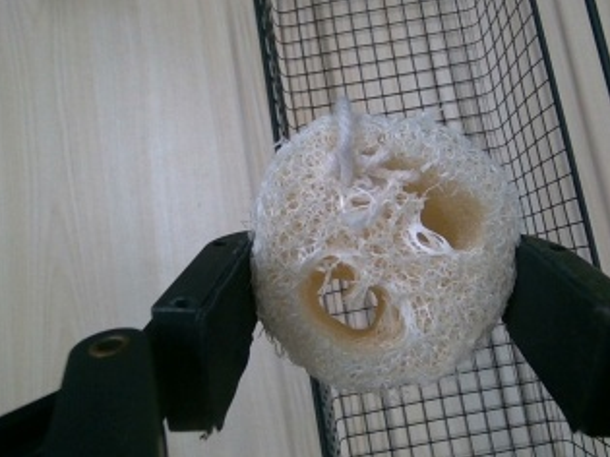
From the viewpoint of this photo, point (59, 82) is 321 mm away.
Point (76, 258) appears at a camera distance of 302 mm.
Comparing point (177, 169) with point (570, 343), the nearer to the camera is point (570, 343).
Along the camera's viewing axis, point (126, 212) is 303 mm out.
